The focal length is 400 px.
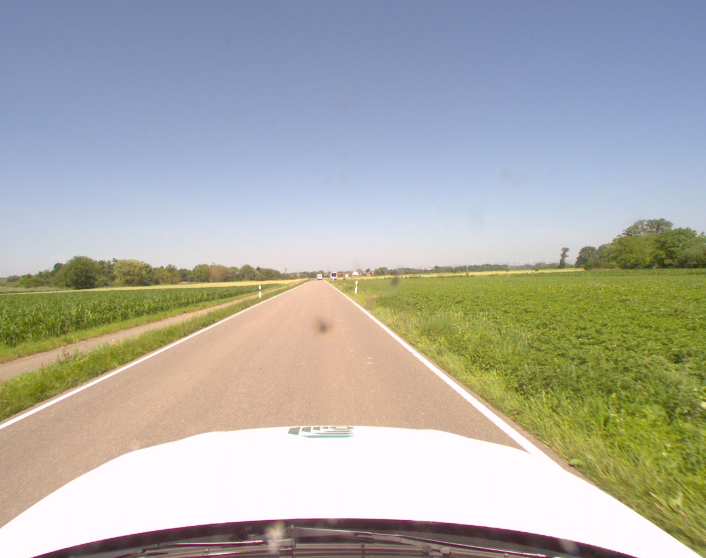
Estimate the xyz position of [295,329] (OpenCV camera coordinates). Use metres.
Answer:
(-1.65, 1.38, 11.12)

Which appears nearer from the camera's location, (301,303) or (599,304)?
(599,304)

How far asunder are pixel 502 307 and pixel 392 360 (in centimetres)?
927

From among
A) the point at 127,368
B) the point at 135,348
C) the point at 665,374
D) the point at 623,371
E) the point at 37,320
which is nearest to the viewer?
the point at 623,371

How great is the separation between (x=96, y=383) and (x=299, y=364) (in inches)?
127

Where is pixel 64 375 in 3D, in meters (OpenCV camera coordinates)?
(-4.72, 1.57, 6.18)

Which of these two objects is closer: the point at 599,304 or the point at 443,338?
the point at 443,338

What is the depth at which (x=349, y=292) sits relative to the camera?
31.9m

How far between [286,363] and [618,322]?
8.96m

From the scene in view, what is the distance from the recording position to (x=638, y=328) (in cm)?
1035

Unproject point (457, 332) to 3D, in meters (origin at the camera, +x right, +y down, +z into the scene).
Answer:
(2.21, 1.13, 9.01)

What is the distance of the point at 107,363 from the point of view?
23.6 feet

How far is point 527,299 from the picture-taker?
65.9ft

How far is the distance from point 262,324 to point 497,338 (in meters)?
7.31

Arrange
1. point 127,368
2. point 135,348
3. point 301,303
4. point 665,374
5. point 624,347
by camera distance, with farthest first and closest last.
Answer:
1. point 301,303
2. point 135,348
3. point 624,347
4. point 127,368
5. point 665,374

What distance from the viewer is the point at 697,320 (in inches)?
448

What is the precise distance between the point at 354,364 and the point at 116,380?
389cm

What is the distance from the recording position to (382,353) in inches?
306

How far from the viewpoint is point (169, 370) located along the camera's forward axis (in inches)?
267

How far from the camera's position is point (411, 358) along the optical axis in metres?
7.37

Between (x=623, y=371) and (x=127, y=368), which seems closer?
(x=623, y=371)

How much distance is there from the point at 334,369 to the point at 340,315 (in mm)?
8302

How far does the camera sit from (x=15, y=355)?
9673mm
